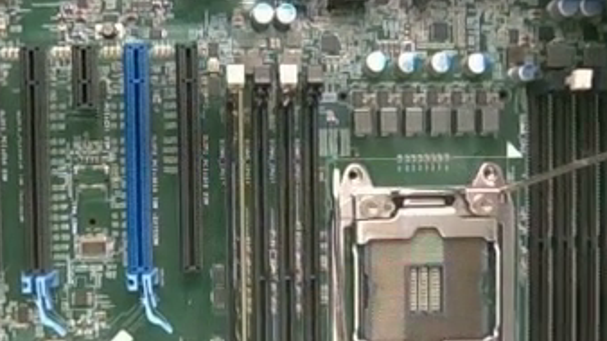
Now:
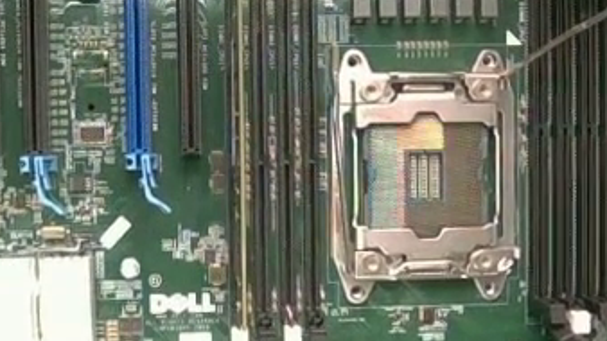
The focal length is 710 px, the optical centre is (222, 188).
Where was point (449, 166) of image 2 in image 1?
[450, 279]
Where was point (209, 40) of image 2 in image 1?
[210, 154]
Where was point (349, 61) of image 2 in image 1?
[350, 175]
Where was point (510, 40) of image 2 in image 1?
[511, 152]
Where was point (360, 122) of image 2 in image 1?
[360, 238]
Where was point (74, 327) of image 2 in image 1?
out of view
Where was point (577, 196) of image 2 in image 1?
[576, 307]
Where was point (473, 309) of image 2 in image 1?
out of view
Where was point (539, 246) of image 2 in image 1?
out of view
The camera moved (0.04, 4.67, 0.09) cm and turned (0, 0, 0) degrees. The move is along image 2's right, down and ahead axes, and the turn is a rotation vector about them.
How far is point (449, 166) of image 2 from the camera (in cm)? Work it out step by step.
In image 1: (450, 279)
Lens distortion: small
Without the rotation = (450, 279) rotated by (0, 0, 0) degrees = (450, 279)
Parallax in y = 279 − 166 = 113 px
Pixels from centre = 279 − 188 = 91 px
Depth = (focal length × move down − pixels from centre × move ahead) / parallax = (710 × 4.67 − 91 × 0.09) / 113 = (3315.7 − 8.19) / 113 = 3307.51 / 113 = 29.3 cm
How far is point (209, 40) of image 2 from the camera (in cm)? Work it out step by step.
In image 1: (210, 154)
Lens distortion: small
Without the rotation = (210, 154) rotated by (0, 0, 0) degrees = (210, 154)
Parallax in y = 154 − 40 = 114 px
Pixels from centre = 154 − 188 = -34 px
Depth = (focal length × move down − pixels from centre × move ahead) / parallax = (710 × 4.67 − (-34) × 0.09) / 114 = (3315.7 − (-3.06)) / 114 = 3318.76 / 114 = 29.1 cm
